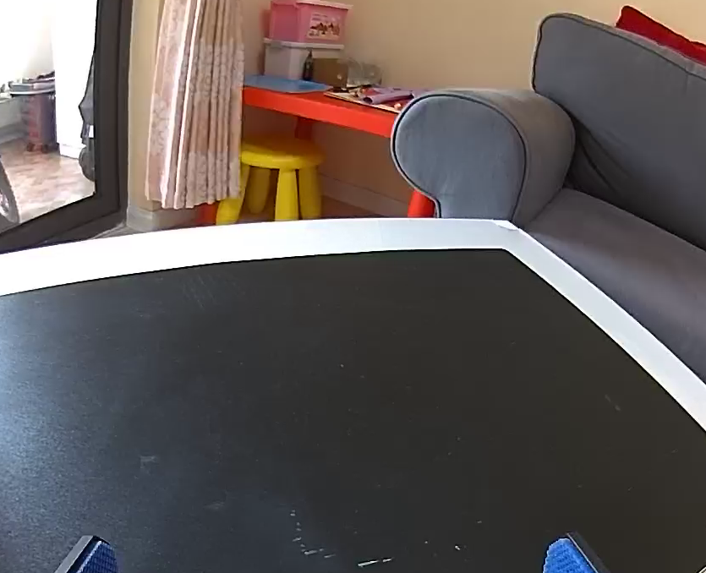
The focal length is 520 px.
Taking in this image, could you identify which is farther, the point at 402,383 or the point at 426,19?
the point at 426,19

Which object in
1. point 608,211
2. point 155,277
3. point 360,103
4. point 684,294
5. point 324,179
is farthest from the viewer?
point 324,179

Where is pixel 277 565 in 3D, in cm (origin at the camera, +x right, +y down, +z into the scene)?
(-3.8, 14.1, 23.5)

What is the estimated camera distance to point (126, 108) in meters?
1.398

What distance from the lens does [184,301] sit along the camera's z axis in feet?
1.435

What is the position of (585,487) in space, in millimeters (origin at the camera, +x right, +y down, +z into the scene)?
(164, 131, 316)

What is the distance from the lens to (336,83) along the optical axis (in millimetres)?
1543

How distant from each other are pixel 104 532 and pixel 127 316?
21.2 cm

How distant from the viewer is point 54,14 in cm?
136.7

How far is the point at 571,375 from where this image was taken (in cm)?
43.4

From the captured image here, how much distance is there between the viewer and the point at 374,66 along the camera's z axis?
5.408 feet

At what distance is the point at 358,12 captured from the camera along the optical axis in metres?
1.612

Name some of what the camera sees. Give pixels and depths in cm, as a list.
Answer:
- desk (241,419): 32.4 cm

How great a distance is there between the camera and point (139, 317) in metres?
0.407

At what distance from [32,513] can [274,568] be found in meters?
0.143

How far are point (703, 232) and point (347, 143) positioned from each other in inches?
46.47

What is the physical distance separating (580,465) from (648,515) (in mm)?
65

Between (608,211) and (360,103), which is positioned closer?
(608,211)
